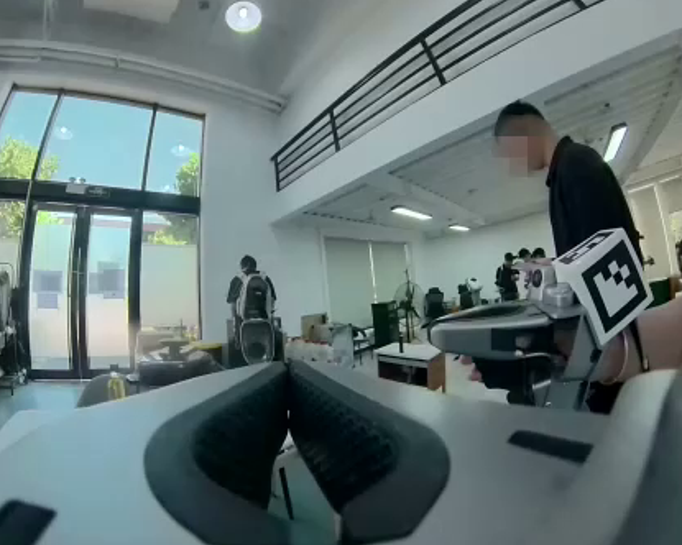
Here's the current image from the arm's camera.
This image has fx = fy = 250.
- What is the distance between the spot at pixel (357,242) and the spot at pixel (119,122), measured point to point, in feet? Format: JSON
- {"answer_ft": 17.9}
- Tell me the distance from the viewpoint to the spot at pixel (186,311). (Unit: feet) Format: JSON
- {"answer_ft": 11.2}
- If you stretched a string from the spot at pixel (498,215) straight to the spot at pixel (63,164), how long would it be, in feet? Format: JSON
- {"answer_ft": 29.9}
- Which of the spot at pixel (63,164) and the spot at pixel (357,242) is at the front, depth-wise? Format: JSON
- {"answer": "spot at pixel (63,164)"}
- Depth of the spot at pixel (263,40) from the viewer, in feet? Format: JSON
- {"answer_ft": 10.5}
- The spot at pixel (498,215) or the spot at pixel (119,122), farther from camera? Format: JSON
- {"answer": "spot at pixel (498,215)"}
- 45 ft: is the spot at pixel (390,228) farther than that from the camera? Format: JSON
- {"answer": false}
